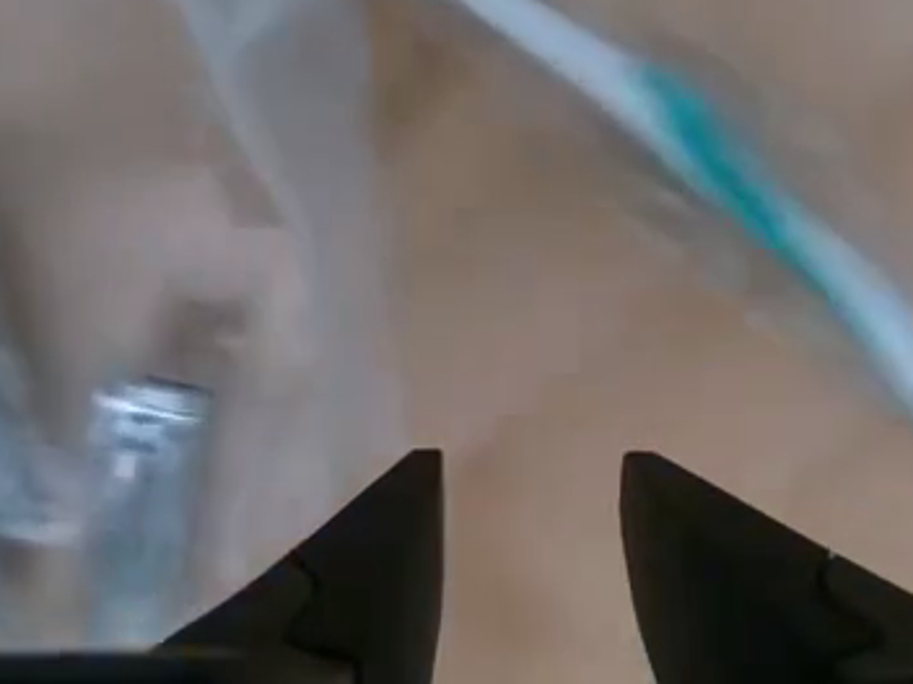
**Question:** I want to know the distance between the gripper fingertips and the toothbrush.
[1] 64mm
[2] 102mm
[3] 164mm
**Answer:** 1

